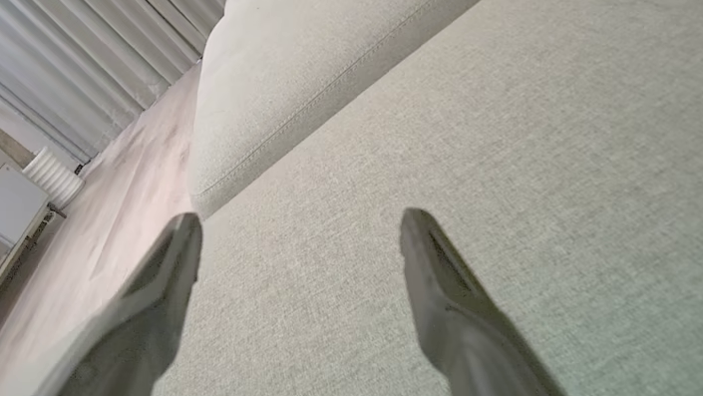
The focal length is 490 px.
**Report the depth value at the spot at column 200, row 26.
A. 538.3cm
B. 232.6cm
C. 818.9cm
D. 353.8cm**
D.

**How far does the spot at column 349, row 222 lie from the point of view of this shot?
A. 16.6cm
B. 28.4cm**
B.

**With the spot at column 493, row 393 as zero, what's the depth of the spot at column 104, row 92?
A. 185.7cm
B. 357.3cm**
B.

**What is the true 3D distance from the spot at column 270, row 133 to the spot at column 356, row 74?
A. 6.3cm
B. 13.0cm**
B.

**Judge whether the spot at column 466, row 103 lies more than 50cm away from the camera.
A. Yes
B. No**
B.

